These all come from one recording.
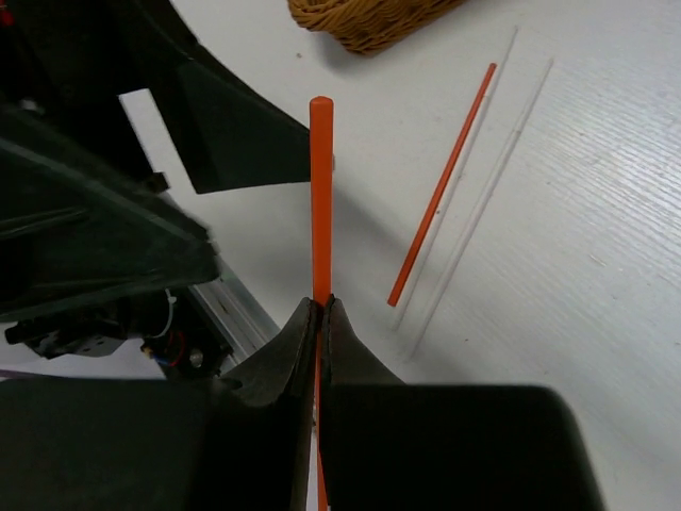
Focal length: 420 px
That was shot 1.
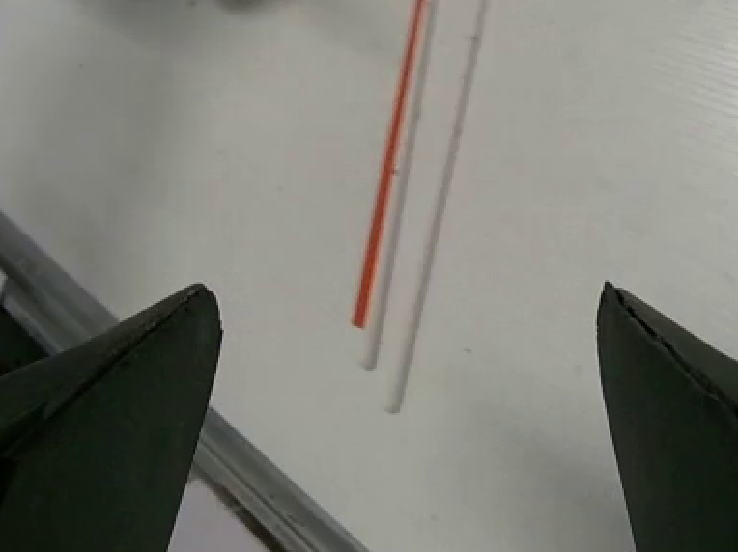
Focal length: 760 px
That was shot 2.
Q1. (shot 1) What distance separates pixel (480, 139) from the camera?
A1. 295 mm, roughly.

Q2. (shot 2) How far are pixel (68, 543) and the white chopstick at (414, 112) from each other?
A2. About 305 mm, straight-line.

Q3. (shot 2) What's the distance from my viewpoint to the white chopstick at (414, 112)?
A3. About 372 mm.

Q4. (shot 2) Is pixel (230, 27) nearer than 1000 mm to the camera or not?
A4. Yes

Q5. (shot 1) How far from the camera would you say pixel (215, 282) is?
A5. I'd say 451 mm.

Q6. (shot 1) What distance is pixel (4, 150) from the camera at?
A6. Estimated at 102 mm.

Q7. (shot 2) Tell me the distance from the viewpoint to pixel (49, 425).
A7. 90 mm from the camera.

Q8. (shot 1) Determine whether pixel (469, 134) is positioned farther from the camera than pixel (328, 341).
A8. Yes

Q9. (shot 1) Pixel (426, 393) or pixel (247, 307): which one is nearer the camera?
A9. Pixel (426, 393) is closer.

